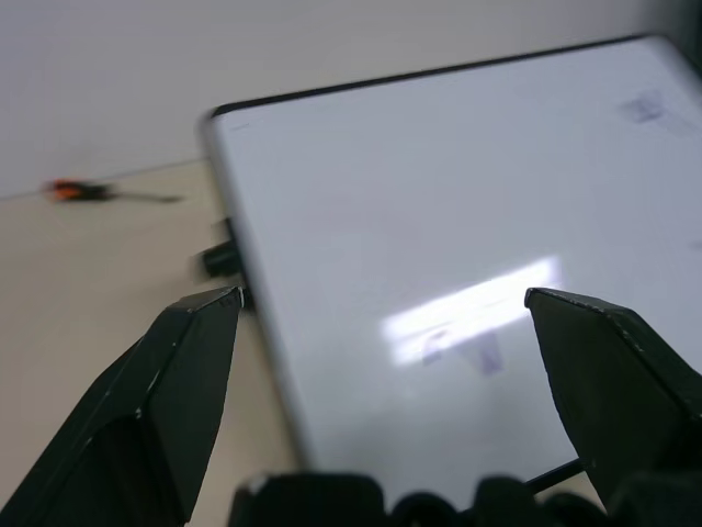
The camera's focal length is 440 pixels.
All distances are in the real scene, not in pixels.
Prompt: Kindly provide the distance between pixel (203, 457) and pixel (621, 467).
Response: 73 mm

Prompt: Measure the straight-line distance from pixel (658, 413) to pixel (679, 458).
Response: 6 mm

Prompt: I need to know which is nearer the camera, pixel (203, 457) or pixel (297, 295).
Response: pixel (203, 457)

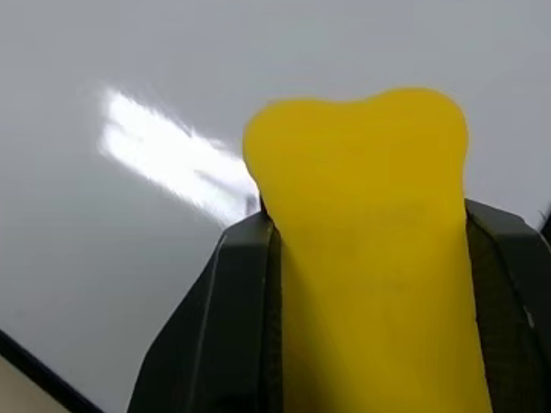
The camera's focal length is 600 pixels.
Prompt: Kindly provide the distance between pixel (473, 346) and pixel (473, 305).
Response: 6 mm

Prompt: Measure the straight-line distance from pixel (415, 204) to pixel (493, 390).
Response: 29 mm

